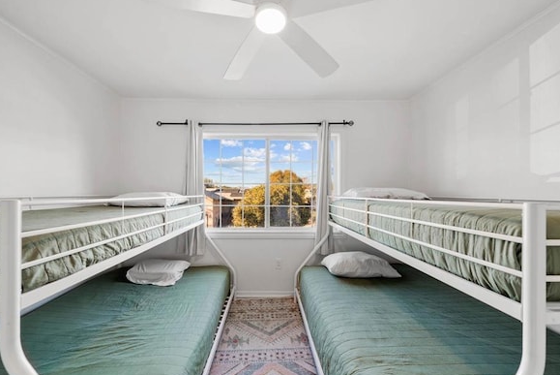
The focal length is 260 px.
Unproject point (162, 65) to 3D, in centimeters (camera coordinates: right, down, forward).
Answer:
(-106, -109, 232)

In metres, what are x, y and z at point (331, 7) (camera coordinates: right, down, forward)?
(0.25, -0.88, 1.29)

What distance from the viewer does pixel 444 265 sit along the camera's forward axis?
3.82 feet

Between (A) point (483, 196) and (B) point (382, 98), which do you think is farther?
(B) point (382, 98)

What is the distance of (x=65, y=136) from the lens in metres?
2.31

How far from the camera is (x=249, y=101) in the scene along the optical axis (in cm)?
316

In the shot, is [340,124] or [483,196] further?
[340,124]

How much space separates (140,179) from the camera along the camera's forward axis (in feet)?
10.2

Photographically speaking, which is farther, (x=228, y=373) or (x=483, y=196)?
(x=483, y=196)

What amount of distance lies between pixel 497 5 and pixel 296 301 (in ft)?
9.75

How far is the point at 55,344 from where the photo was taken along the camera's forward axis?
4.65ft

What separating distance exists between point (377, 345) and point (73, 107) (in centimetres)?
312

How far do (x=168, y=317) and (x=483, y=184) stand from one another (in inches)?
106

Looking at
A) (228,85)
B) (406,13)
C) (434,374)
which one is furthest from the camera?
(228,85)

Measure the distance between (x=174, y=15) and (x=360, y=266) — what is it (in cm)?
252

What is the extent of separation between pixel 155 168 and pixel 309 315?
2.40m

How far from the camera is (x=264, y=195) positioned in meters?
3.30

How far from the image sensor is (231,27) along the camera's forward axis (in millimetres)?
1813

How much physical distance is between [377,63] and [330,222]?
65.3 inches

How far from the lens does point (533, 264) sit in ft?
2.50

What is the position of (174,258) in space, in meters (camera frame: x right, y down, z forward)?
(-1.28, 0.86, 3.08)

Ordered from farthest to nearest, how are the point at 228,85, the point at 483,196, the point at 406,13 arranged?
the point at 228,85
the point at 483,196
the point at 406,13

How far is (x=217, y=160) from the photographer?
3.31 meters
